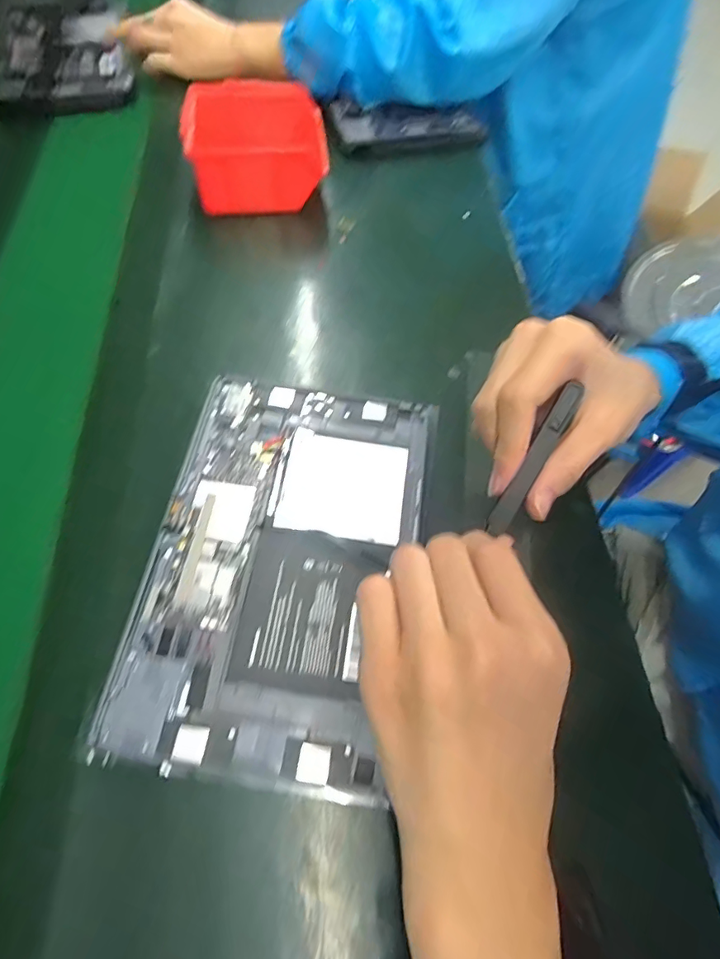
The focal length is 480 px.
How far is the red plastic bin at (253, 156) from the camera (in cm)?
49.5
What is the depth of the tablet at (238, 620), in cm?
31.6
